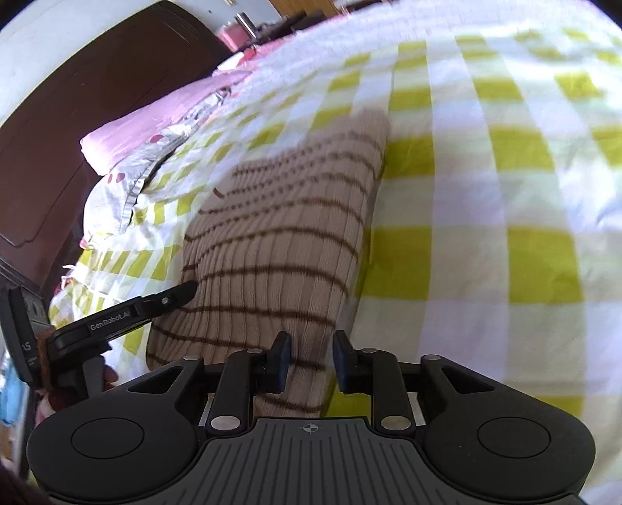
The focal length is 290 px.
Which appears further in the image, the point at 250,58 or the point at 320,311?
the point at 250,58

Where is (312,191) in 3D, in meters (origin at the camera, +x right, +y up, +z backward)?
(0.000, 0.061, -0.222)

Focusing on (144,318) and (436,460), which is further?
(144,318)

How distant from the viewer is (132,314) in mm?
190

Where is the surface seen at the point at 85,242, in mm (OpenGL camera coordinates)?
(-772, 89, -765)

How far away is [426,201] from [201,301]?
0.197m

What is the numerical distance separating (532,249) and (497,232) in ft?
0.097

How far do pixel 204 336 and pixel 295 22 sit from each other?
5.601 feet

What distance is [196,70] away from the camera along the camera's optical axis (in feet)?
3.506

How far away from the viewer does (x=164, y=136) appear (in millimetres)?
701

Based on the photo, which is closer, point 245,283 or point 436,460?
point 436,460

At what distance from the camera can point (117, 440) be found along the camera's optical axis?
44mm

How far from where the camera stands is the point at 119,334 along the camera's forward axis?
182 millimetres

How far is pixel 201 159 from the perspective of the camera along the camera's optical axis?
52.8 cm

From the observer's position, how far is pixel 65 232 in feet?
2.373

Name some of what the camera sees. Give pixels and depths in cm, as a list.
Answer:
- sweater [311, 163]: 24.4 cm
- bedspread [485, 163]: 20.0 cm

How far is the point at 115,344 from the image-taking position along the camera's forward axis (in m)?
0.367

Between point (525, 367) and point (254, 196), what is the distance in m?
0.256
